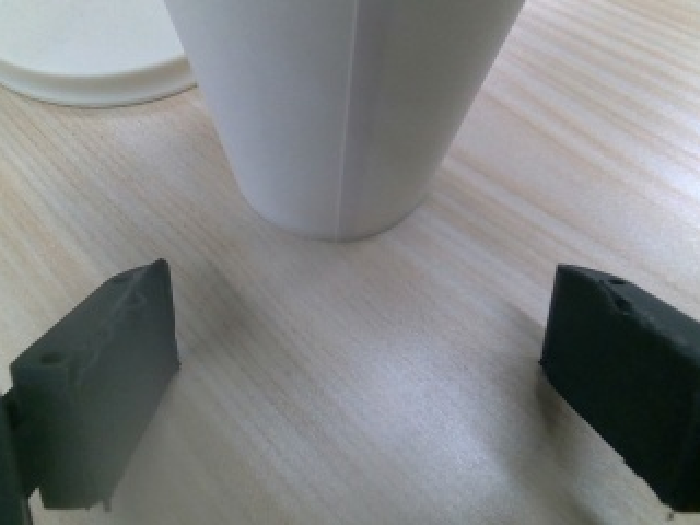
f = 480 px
depth of the point at (294, 71) (inches) = 3
depth to the point at (677, 53) (inches) = 6
the point at (488, 375) depth from viewpoint (inches) = 4
the point at (294, 71) / the point at (484, 412) distance (inches) = 3
the point at (250, 152) z distance from camera (inches) = 4
the point at (272, 414) distance from viewpoint (inches) = 4
